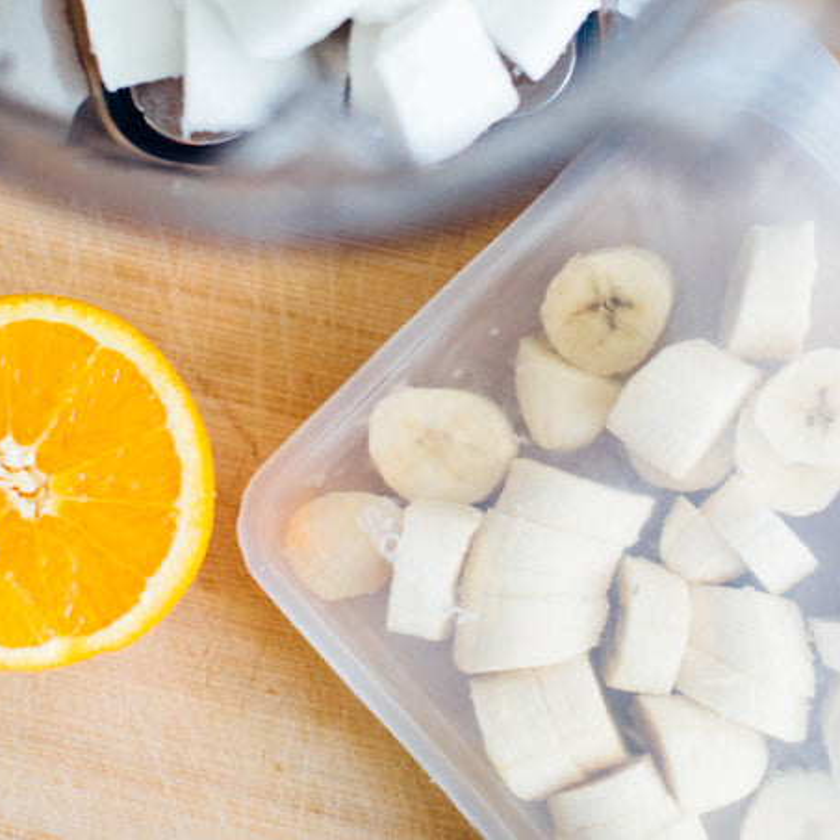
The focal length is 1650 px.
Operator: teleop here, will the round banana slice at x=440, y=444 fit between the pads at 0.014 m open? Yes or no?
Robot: no
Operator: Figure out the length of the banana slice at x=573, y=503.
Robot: It's about 0.029 m long.
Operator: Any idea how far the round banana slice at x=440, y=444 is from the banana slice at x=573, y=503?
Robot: approx 0.030 m
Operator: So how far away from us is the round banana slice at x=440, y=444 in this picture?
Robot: Its depth is about 0.336 m.
